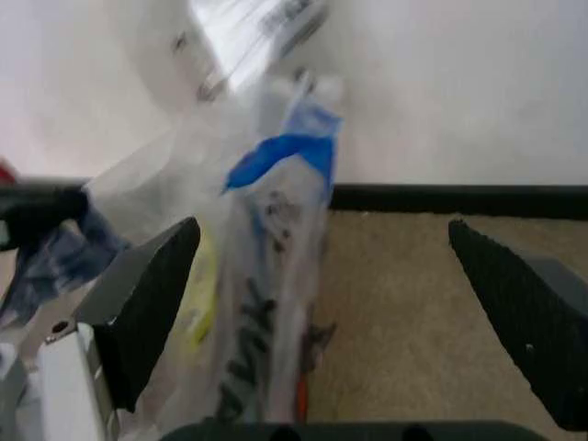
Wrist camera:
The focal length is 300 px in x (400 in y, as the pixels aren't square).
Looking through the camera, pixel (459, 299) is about 44.3 centimeters away.
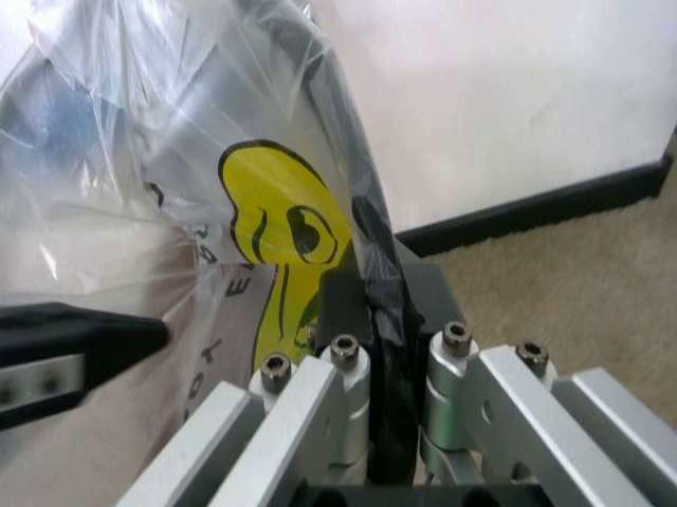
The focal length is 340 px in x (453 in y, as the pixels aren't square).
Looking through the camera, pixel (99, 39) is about 13.9 centimeters away.
